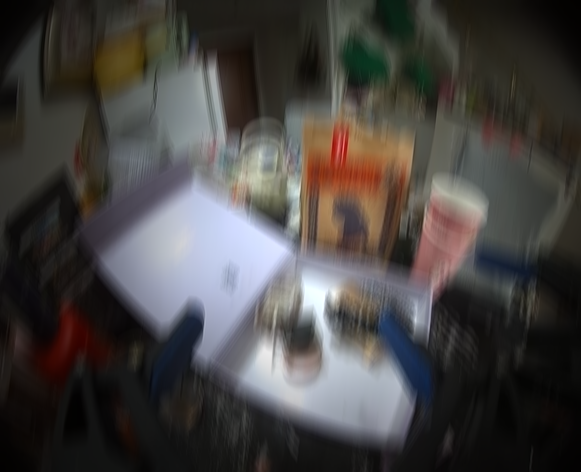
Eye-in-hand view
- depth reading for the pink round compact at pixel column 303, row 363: 24.1 cm.
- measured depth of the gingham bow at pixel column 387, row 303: 29.5 cm.
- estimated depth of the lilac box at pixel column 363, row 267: 31.2 cm.
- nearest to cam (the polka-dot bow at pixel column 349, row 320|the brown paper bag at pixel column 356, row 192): The polka-dot bow.
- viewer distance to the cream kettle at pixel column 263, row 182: 45.2 cm.
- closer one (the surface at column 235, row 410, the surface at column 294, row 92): The surface at column 235, row 410.
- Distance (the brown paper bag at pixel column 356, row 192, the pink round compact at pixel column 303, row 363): 23.1 cm.
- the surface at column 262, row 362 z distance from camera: 26.4 cm.
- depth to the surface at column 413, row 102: 172.5 cm.
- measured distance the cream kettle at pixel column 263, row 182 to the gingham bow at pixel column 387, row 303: 33.2 cm.
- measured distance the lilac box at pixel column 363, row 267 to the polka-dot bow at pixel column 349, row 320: 9.6 cm.
